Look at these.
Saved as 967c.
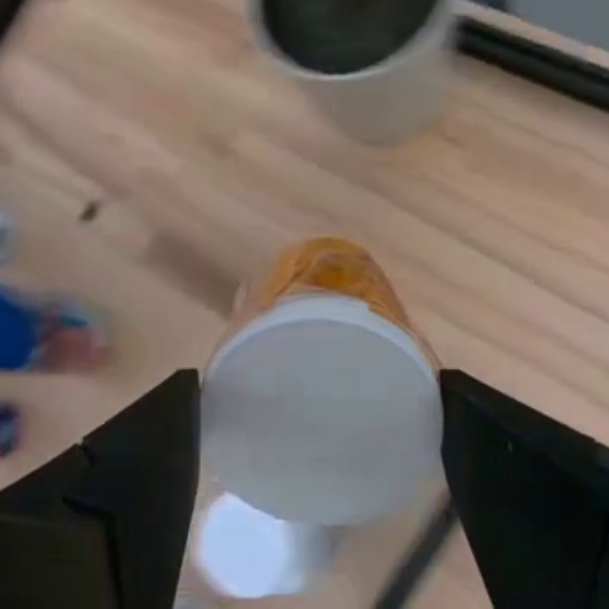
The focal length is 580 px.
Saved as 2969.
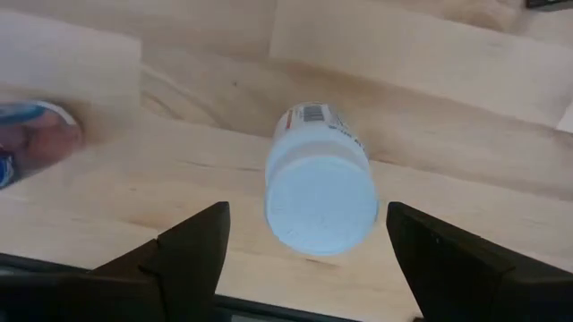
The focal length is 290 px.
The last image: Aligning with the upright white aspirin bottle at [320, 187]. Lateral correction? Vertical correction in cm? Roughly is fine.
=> right 0; up 1
